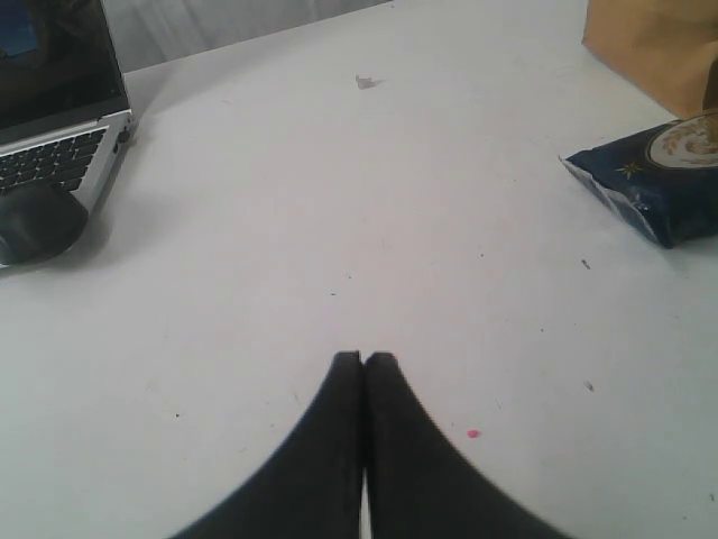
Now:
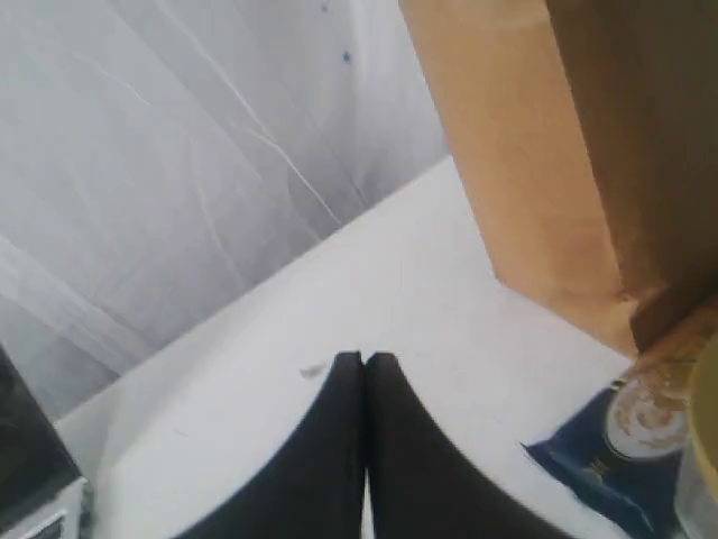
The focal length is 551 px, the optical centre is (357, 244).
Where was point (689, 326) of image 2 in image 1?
out of view
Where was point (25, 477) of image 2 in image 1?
[78, 90]
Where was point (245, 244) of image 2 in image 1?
out of view
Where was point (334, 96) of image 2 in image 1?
out of view
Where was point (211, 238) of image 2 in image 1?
out of view
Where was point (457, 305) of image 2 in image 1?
[535, 67]
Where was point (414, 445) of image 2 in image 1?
on the gripper
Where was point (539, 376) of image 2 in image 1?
[594, 126]
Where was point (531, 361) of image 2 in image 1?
[592, 115]
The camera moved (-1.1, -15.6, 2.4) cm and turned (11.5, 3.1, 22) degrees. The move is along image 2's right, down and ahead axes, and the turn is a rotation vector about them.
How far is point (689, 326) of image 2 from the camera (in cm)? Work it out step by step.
Same point in image 1: out of view, so can't triangulate
Depth ≈ 35.0 cm
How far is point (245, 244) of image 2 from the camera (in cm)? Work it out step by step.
Same point in image 1: out of view, so can't triangulate
Depth ≈ 77.2 cm
